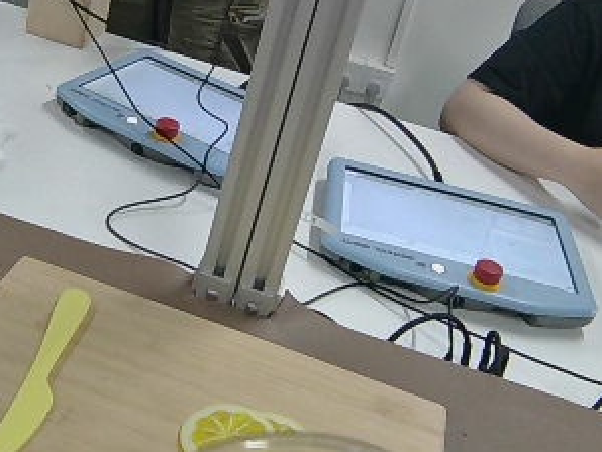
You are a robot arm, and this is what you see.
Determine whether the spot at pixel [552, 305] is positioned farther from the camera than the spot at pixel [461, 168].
no

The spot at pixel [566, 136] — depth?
about 143 cm

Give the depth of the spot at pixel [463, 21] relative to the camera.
about 256 cm

